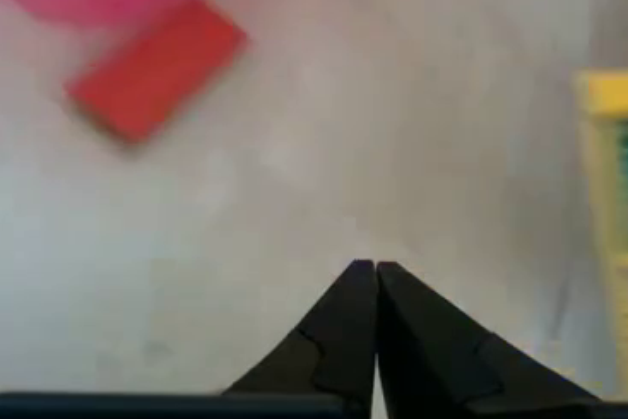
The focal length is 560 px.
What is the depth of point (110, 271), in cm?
12.2
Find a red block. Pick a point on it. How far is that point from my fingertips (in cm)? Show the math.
Where the fingertips would meet: at (371, 286), depth: about 11.0 cm
Red block: at (156, 67), depth: about 14.5 cm
Forward = object depth - fingertip depth = 14.5 - 11.0 = 3.5 cm
Right of the fingertips: about -5.3 cm
Down from the fingertips: about -5.1 cm
Total distance = sqrt(forward^2 + right^2 + down^2) = sqrt(3.5^2 + (-5.3)^2 + (-5.1)^2) = 8.1 cm
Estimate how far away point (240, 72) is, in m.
0.16
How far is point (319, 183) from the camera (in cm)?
15.4
